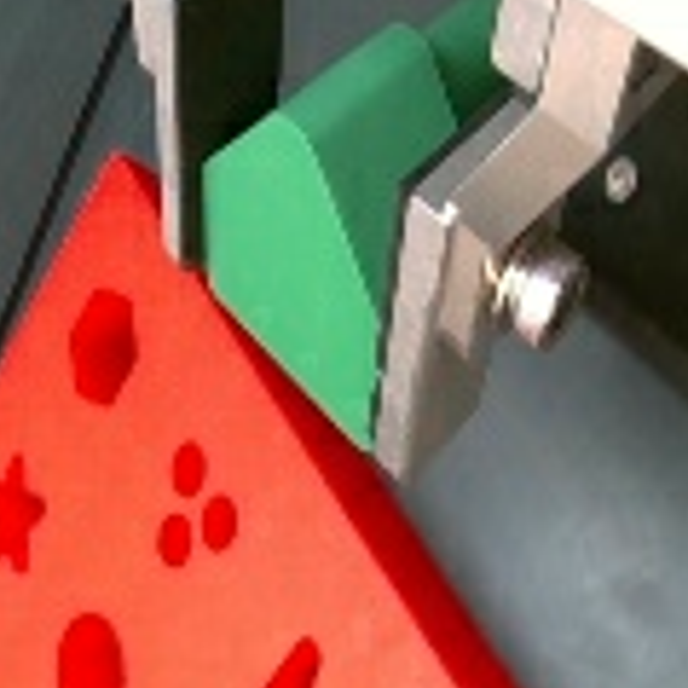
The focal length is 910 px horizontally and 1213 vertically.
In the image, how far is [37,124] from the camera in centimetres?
42.5

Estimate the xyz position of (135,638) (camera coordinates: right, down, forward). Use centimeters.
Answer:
(-7.8, 8.2, 32.6)

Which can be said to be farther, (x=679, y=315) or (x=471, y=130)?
(x=679, y=315)

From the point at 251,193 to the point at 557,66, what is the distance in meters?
0.057

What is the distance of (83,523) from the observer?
345mm

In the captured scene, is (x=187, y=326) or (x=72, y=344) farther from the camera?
(x=72, y=344)

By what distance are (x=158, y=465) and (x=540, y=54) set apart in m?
0.240

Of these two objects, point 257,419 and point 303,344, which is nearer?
point 303,344

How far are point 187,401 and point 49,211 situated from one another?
0.159 meters

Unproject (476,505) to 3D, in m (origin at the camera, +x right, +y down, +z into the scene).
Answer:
(0.047, 0.043, 0.324)

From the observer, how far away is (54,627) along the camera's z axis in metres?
0.346

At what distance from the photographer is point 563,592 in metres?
0.306

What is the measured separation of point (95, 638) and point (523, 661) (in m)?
0.169

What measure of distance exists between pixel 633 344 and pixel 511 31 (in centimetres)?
14.9

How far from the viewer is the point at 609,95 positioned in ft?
0.355

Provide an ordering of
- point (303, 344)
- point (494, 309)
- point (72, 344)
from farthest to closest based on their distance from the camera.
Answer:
point (72, 344) → point (303, 344) → point (494, 309)

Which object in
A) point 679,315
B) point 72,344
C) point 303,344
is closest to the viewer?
point 303,344

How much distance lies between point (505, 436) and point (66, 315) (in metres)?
0.176

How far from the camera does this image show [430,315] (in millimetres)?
124

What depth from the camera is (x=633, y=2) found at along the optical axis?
76 mm

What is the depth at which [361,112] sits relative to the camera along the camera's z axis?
144 millimetres

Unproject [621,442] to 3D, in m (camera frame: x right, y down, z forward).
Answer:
(0.090, 0.025, 0.304)

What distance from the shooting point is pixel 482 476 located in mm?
325
